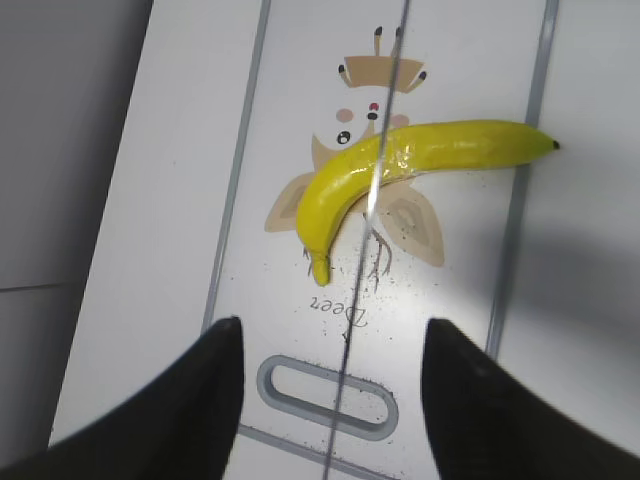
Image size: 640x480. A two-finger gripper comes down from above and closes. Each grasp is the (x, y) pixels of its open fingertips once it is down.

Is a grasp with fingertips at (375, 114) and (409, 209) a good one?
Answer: Yes

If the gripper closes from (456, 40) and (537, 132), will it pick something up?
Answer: No

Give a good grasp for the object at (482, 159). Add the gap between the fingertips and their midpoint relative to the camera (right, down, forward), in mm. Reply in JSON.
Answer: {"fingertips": [[373, 127], [414, 197]], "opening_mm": 60, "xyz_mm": [50, -45, 350]}

